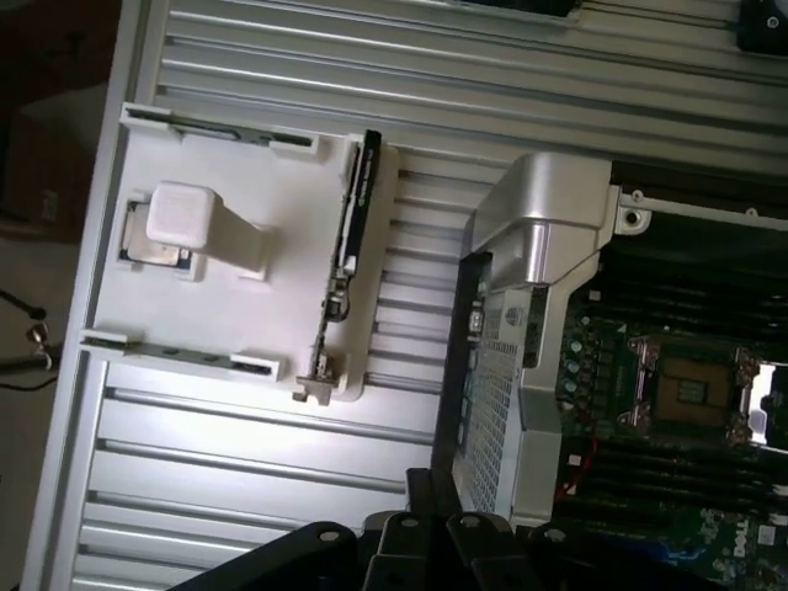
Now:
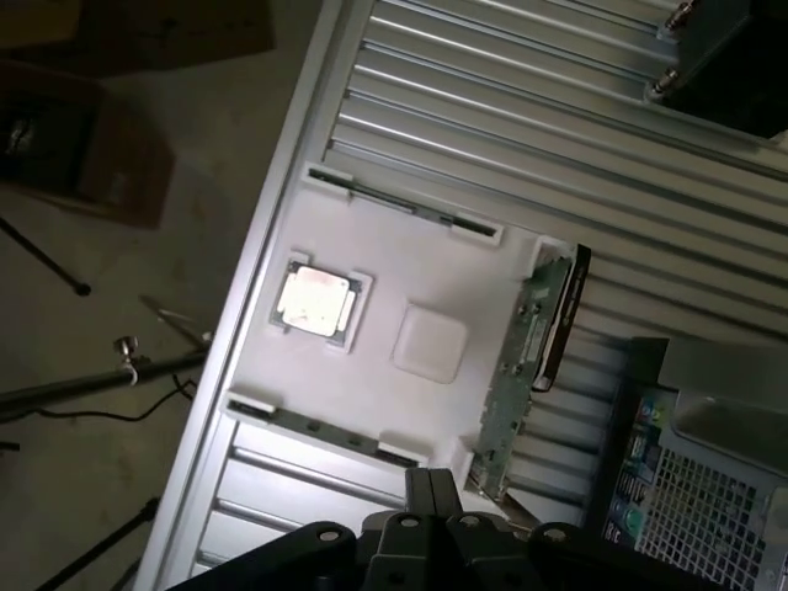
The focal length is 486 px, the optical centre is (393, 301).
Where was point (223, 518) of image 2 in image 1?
[108, 457]
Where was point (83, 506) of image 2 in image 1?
hidden
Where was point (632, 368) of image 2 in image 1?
[462, 250]
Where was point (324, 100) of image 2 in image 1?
[145, 48]
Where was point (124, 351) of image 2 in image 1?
[37, 339]
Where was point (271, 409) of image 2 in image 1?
[126, 339]
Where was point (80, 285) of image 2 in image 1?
[34, 309]
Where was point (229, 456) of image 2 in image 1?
[104, 396]
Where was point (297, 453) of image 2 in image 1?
[167, 383]
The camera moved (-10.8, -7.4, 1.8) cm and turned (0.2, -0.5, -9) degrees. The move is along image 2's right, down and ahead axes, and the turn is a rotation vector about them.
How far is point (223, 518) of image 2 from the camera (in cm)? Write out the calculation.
Same point in image 1: (108, 457)
Lens distortion: small
Corrected for the turn = (108, 457) rotated by (-0.2, 0.5, 9) degrees = (93, 412)
Parallax in x = 93 - 223 = -130 px
Pixels from centre = 93 - 393 = -300 px
Depth = (focal length * move right - pixels from centre * move ahead) / parallax = (486 * (-10.8) - (-300) * 1.8) / (-130) = (-5248.8 - (-540)) / (-130) = -4708.8 / (-130) = 36.2 cm
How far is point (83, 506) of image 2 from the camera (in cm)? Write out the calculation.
Same point in image 1: hidden, so can't triangulate
Depth: about 119.3 cm
